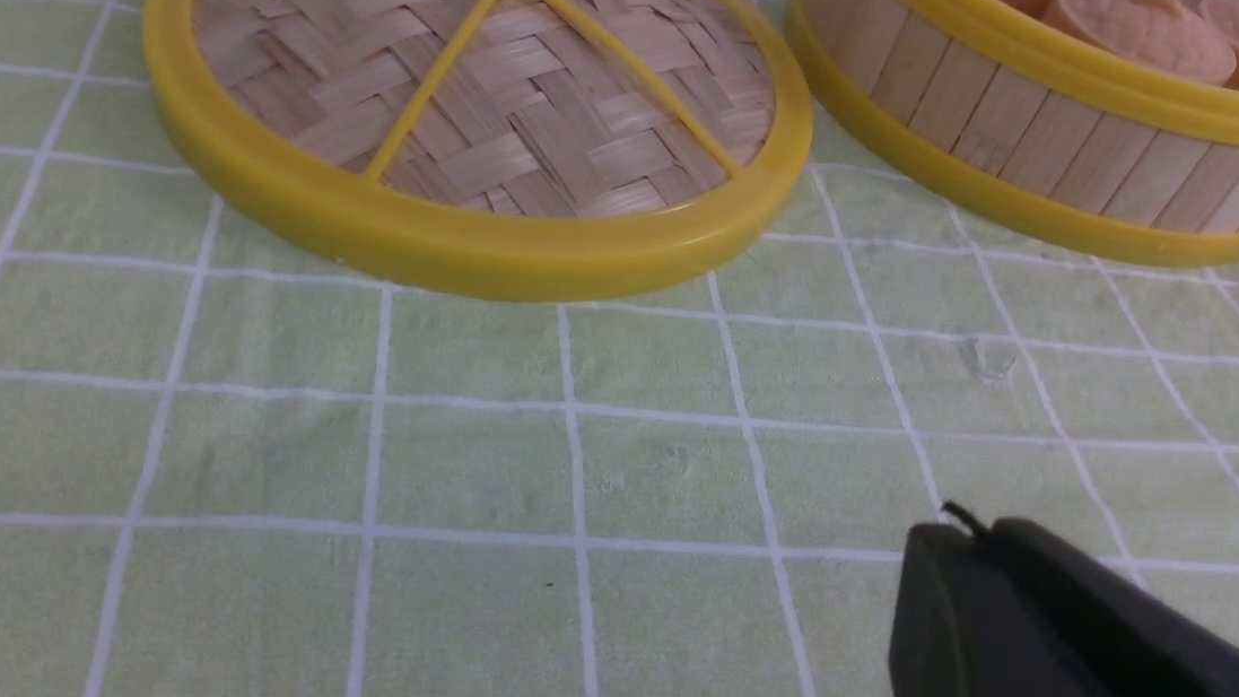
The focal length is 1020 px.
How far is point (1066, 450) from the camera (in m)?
0.286
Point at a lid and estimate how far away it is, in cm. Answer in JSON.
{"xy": [496, 63], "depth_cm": 30.2}
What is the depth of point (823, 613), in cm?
23.2
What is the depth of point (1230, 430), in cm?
30.8
